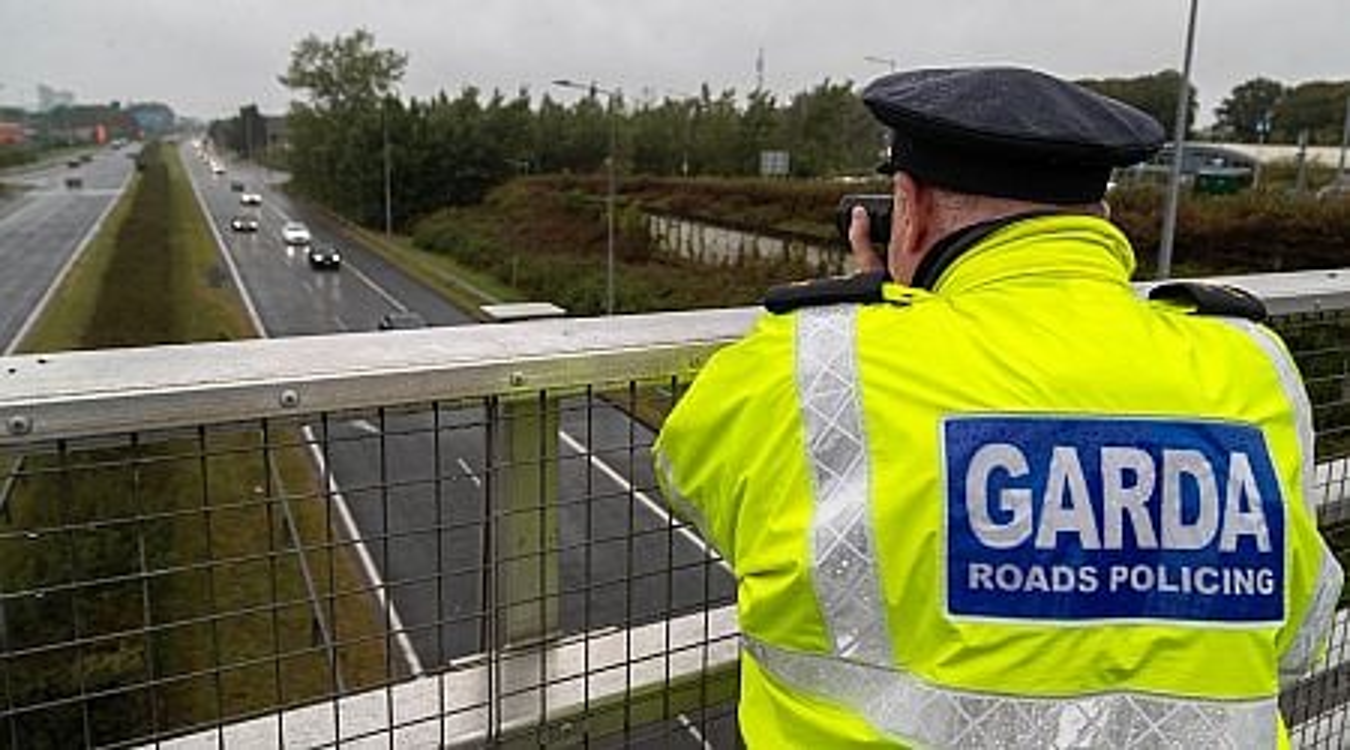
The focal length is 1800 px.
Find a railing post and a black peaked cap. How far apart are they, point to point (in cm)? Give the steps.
Railing post: pixel (526, 502), depth: about 226.7 cm
Black peaked cap: pixel (1009, 133), depth: about 177.6 cm
Gap across the image: about 65.4 cm
Depth gap = 226.7 - 177.6 = 49.1 cm
Total distance = sqrt(gap across the image^2 + depth gap^2) = sqrt(65.4^2 + 49.1^2) = 81.8 cm
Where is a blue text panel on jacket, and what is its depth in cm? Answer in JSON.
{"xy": [1111, 520], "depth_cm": 170.3}
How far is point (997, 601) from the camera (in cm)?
168.5
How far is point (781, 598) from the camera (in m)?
1.735
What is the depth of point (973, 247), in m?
1.811
